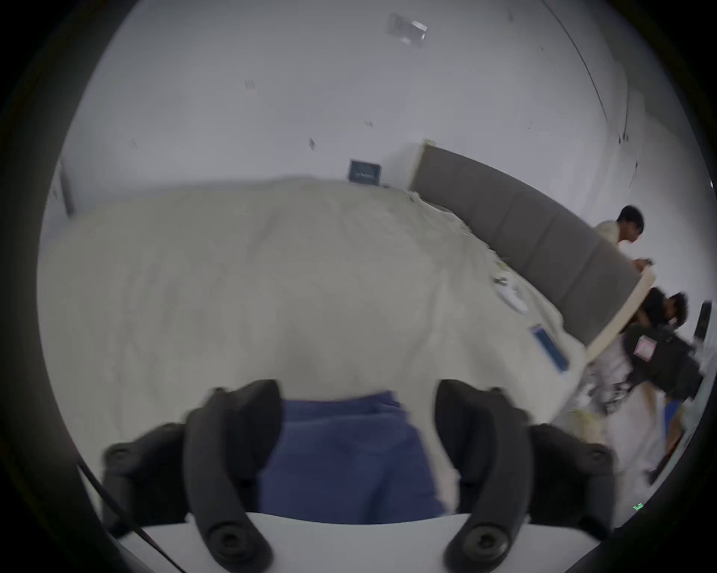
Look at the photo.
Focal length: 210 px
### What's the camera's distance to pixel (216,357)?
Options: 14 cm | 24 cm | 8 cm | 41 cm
24 cm

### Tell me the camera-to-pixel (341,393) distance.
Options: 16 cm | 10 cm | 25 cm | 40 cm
25 cm

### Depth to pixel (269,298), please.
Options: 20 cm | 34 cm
34 cm

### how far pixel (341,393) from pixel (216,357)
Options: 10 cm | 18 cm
18 cm

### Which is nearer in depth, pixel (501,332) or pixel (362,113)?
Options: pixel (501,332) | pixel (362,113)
pixel (501,332)

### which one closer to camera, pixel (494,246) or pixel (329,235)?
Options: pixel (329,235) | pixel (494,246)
pixel (329,235)

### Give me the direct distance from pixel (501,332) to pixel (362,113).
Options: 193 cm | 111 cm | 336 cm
111 cm

